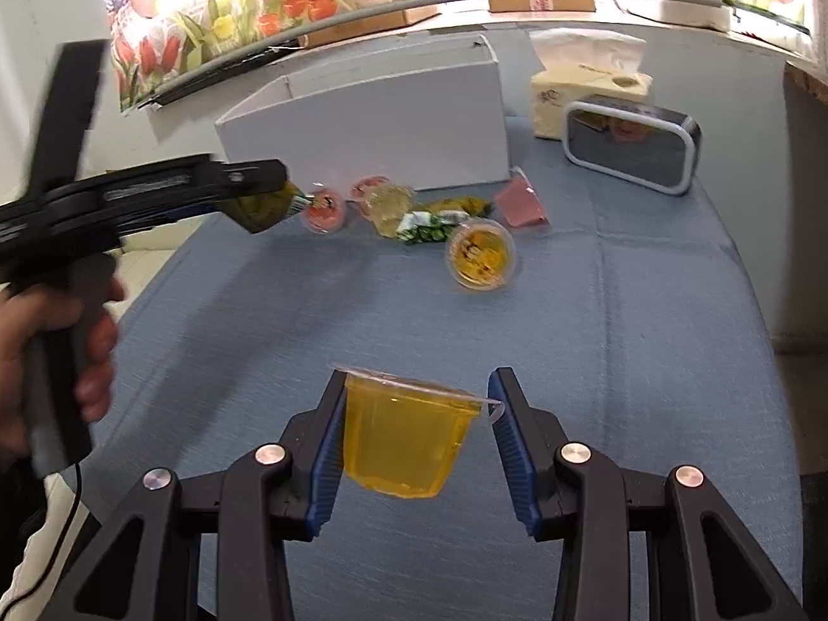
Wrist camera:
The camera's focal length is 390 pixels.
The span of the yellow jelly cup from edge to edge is 0.047 m.
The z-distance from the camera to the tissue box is 0.358 m.
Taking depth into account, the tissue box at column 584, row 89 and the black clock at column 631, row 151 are 0.097 m apart.
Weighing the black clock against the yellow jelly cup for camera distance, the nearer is the yellow jelly cup.
